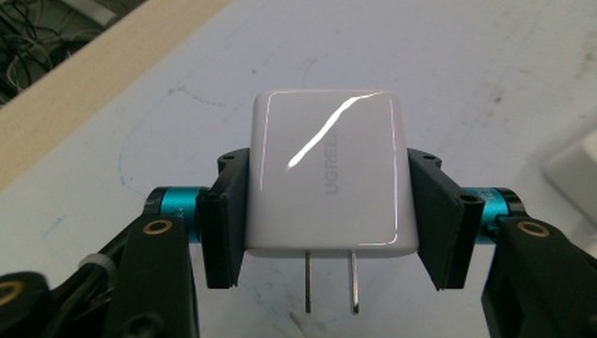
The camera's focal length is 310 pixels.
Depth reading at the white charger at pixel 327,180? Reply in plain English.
Close to 93 millimeters.
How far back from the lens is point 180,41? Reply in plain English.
243 millimeters, roughly.
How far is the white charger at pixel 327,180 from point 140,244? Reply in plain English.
About 53 millimeters.
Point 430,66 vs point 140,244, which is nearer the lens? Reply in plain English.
Point 140,244 is closest.
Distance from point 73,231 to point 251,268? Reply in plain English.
My estimate is 109 millimeters.
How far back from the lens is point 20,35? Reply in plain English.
Close to 1218 millimeters.
